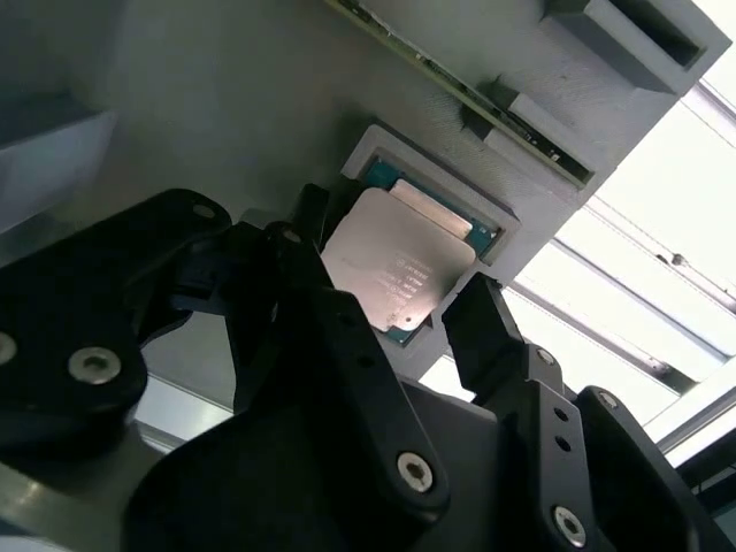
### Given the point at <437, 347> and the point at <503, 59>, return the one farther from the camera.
the point at <437, 347>

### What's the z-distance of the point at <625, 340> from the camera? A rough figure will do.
approx. 19 centimeters

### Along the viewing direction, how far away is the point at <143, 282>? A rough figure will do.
approx. 8 centimeters

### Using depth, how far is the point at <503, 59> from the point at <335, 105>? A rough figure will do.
approx. 5 centimeters

